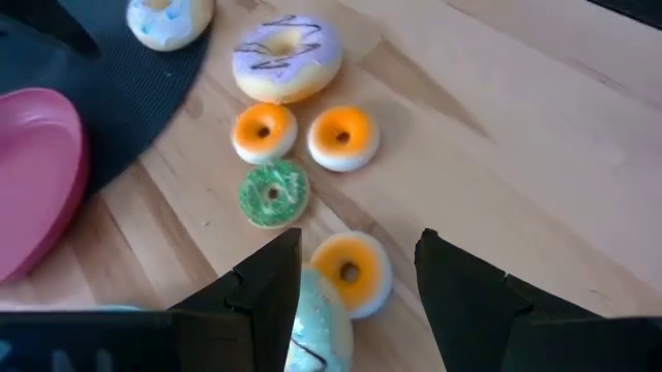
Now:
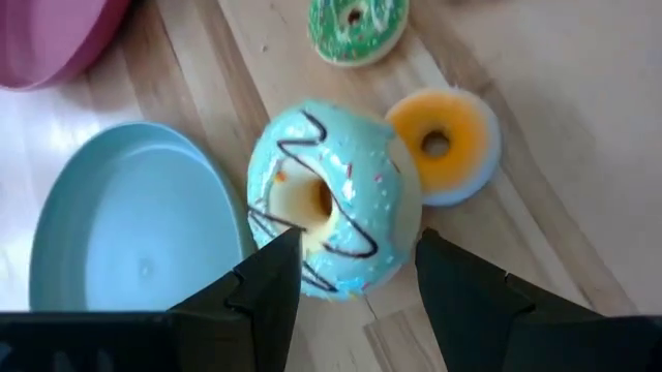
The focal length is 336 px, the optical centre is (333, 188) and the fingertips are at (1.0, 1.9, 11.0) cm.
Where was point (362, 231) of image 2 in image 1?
[313, 353]
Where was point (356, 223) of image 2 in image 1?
[307, 348]
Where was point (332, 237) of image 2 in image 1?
[293, 364]
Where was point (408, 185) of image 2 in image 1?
[337, 309]
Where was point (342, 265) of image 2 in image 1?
out of view
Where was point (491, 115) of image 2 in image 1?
[379, 244]
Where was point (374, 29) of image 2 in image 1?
[289, 202]
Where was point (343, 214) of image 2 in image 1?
[297, 344]
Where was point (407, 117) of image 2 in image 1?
[325, 258]
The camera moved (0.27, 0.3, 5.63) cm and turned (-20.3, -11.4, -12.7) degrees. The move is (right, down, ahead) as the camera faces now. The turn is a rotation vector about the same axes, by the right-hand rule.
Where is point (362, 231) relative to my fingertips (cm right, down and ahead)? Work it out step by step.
Same point in image 1: (313, 353)
Lens distortion: small
Without the rotation = (313, 353) rotated by (20.3, 11.4, 12.7) degrees = (359, 223)
Disparity in y = 223 - 231 = -8 px, too small to triangulate
Depth by eye ~ 11.1 cm
Right of the camera = (x - centre x) * depth / focal length = (362 - 333) * 11.1 / 336 = 1.0 cm
Down from the camera = (y - centre y) * depth / focal length = (231 - 188) * 11.1 / 336 = 1.4 cm
From the fingertips = (right, down, depth) - fingertips = (1.0, 1.4, 11.1) - (1.0, 1.9, 11.0) = (0.0, -0.5, 0.1) cm
If I closed now, would that point be between the fingertips? yes
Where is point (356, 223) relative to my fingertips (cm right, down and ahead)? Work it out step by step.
Same point in image 1: (307, 348)
Lens distortion: small
Without the rotation = (307, 348) rotated by (20.3, 11.4, 12.7) degrees = (355, 217)
Disparity in y = 217 - 223 = -6 px, too small to triangulate
Depth by eye ~ 11.1 cm
Right of the camera = (x - centre x) * depth / focal length = (356 - 333) * 11.1 / 336 = 0.8 cm
Down from the camera = (y - centre y) * depth / focal length = (223 - 188) * 11.1 / 336 = 1.2 cm
From the fingertips = (right, down, depth) - fingertips = (0.8, 1.2, 11.1) - (1.0, 1.9, 11.0) = (-0.2, -0.7, 0.1) cm
If I closed now, would that point be between the fingertips? yes
